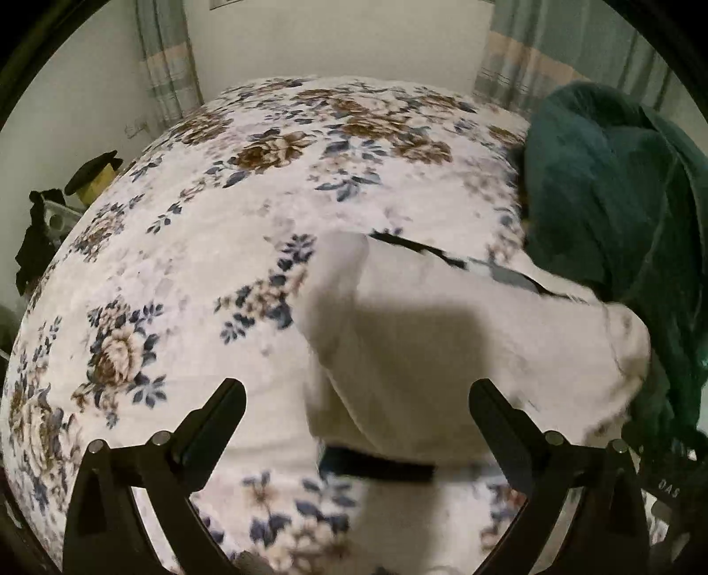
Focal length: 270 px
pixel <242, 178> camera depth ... 17 inches
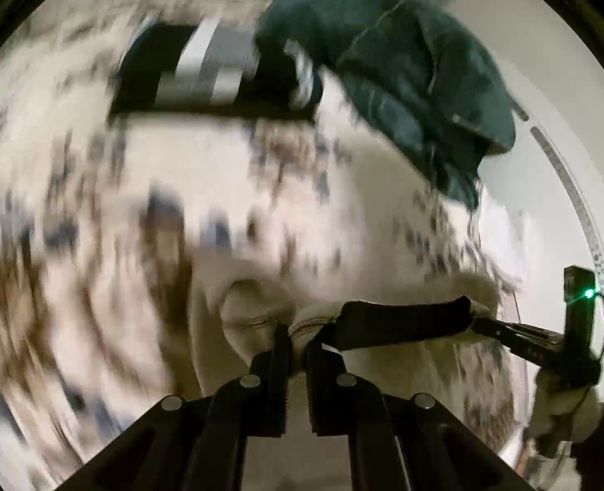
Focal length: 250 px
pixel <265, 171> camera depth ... 13 inches
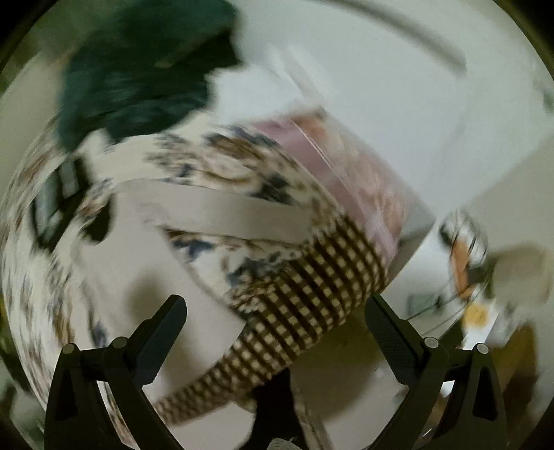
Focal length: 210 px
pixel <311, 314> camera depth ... 15 inches
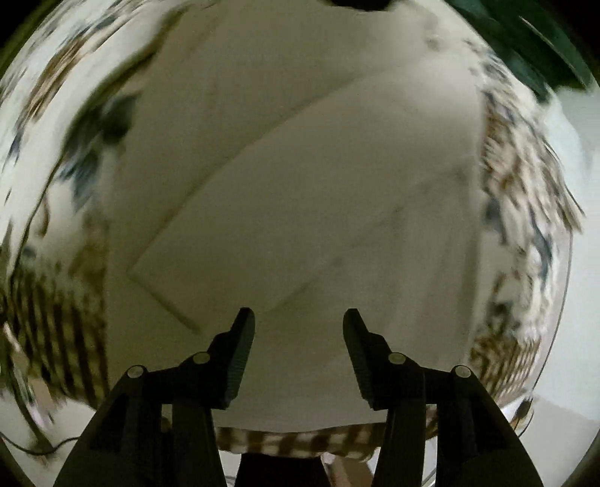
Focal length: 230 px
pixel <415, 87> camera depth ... 7 inches
